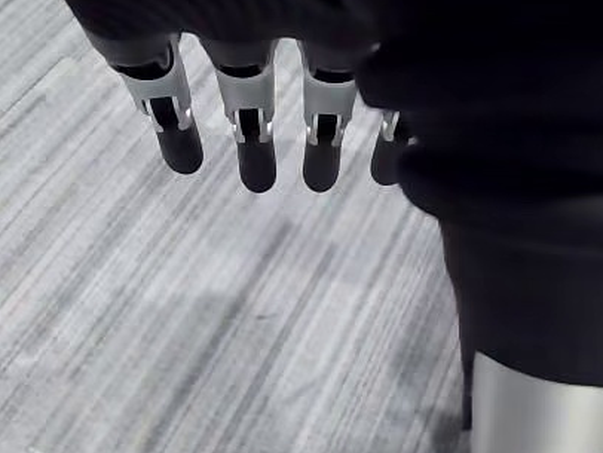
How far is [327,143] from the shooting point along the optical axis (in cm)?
15.4

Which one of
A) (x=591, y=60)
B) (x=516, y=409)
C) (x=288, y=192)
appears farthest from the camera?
(x=288, y=192)

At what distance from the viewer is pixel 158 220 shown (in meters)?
0.591

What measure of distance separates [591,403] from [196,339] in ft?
1.658

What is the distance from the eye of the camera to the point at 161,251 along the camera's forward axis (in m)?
0.572

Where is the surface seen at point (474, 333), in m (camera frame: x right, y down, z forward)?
(0.026, 0.016, 0.065)

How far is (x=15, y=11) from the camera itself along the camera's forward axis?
0.741 m

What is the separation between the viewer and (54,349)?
52.1 centimetres

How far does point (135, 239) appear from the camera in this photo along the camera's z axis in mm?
579

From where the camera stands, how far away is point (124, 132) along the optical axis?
647 millimetres

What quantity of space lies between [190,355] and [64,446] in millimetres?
149

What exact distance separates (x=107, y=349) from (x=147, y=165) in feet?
0.803

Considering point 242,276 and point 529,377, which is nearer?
point 529,377

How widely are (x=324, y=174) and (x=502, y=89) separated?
5.33 inches

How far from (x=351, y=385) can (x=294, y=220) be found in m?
0.220

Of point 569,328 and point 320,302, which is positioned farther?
point 320,302

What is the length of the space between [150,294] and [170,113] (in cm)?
43.8

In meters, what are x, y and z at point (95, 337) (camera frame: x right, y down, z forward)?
(-0.233, 0.127, 0.527)

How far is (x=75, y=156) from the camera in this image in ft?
2.067

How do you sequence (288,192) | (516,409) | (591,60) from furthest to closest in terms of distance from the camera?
1. (288,192)
2. (516,409)
3. (591,60)

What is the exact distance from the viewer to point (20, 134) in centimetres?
64.2

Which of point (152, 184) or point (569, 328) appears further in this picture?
point (152, 184)

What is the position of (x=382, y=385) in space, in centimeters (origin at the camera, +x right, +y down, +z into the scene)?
(9.3, 18.4, 50.2)
